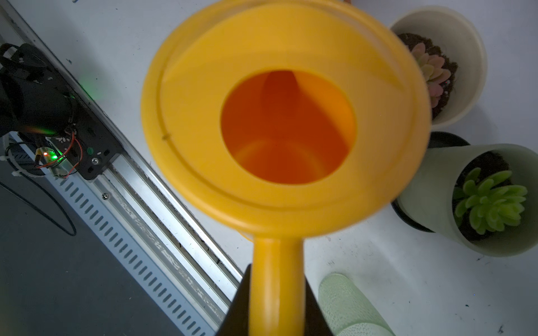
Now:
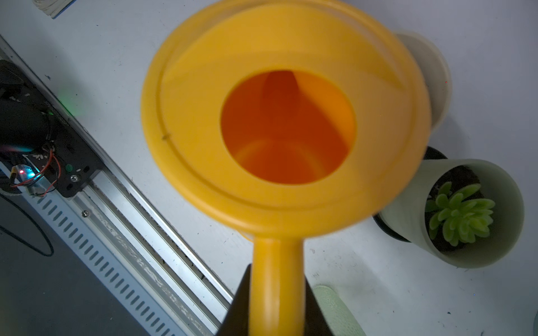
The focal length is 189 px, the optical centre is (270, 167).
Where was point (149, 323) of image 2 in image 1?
[166, 304]
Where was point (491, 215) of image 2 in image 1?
[523, 203]
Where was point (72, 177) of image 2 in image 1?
[93, 160]
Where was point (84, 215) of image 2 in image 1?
[104, 197]
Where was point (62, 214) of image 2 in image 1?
[83, 196]
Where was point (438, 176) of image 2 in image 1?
[466, 163]
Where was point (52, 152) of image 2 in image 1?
[74, 135]
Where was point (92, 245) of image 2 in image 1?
[111, 227]
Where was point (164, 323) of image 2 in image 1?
[180, 305]
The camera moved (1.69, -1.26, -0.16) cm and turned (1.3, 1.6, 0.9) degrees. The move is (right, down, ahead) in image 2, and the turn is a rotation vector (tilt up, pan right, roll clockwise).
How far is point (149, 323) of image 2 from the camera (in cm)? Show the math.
Same point in image 1: (166, 304)
Lens distortion: small, but non-square pixels can throw off triangulation
Depth by eye ≈ 28.8 cm
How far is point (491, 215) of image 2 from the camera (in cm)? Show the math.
Same point in image 1: (523, 203)
Lens distortion: small
Without the rotation = (523, 203) rotated by (-1.3, -1.6, -0.9) degrees = (510, 202)
Shift in x = 510 - 491 = 19 px
Pixels from centre = 510 - 270 = 240 px
Depth = (focal length × move right - pixels from centre × move ahead) / shift = (189 × 1.69 - 240 × (-0.16)) / 19 = (319.41 - (-38.4)) / 19 = 357.81 / 19 = 18.8 cm
